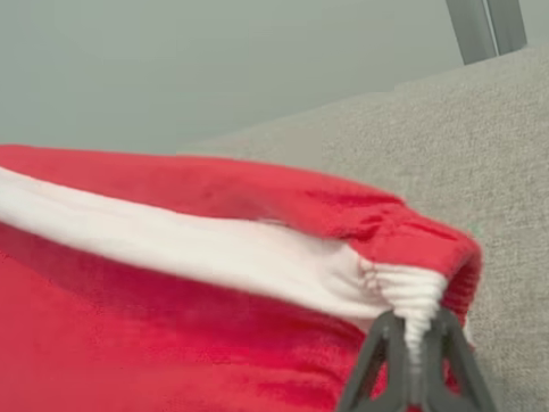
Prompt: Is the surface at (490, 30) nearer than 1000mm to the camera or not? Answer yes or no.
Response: yes

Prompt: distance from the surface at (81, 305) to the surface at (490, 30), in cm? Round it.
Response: They're about 50cm apart.

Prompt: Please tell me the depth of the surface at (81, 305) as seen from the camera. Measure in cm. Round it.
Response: Approximately 19cm.

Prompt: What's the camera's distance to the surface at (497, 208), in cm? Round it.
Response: The camera is 18cm from the surface at (497, 208).

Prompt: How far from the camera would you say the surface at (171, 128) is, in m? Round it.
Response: Depth: 0.75m.

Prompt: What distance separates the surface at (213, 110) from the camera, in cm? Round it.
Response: 72cm or so.

